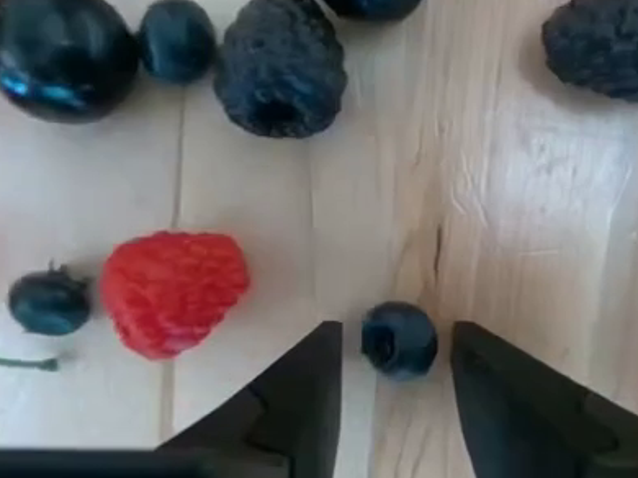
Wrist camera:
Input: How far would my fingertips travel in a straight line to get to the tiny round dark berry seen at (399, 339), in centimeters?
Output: 1.0
